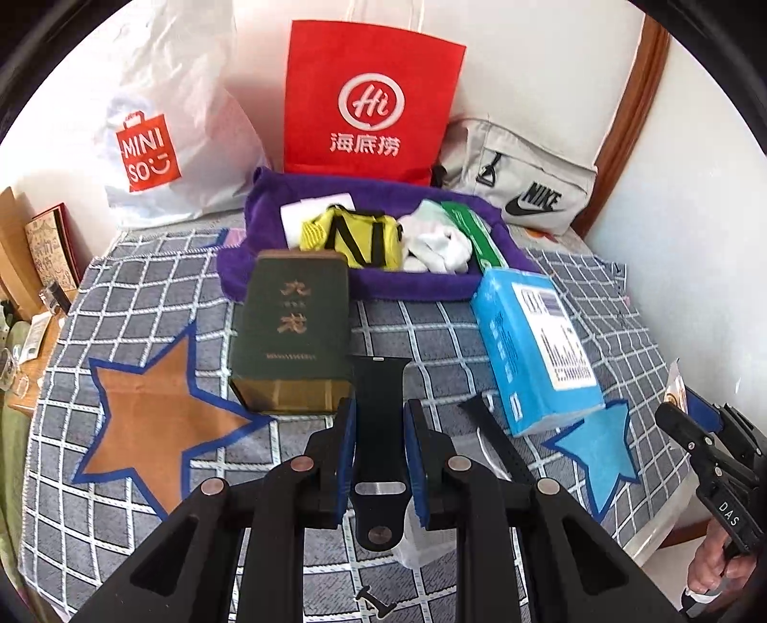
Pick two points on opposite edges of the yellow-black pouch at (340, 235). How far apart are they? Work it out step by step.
Actual size: about 11.0 cm
Endpoints: (300, 227), (403, 248)
Size in pixels = sqrt((403 - 300)^2 + (248 - 227)^2) = 105 px
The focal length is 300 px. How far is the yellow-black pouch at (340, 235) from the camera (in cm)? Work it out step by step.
Distance = focal length * actual size / size in pixels = 300 * 11.0 / 105 = 31.4 cm
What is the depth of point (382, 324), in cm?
27.8
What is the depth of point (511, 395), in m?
0.234
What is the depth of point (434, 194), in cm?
40.8
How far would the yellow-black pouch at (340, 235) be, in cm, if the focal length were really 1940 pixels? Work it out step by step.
Distance = focal length * actual size / size in pixels = 1940 * 11.0 / 105 = 203.2 cm
